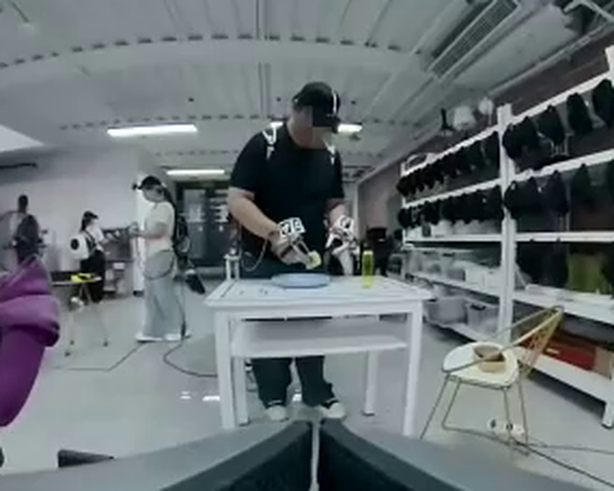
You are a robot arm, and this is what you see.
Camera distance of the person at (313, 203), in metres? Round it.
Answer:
About 1.49 metres.
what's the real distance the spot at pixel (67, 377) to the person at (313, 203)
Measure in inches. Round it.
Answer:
approx 86 inches
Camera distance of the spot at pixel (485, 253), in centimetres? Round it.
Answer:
Approximately 263 centimetres.
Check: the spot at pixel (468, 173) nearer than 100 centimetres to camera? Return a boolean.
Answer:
False
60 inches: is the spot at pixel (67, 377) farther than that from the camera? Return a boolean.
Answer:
True
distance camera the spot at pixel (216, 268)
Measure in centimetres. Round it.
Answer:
The spot at pixel (216, 268) sits about 523 centimetres away.
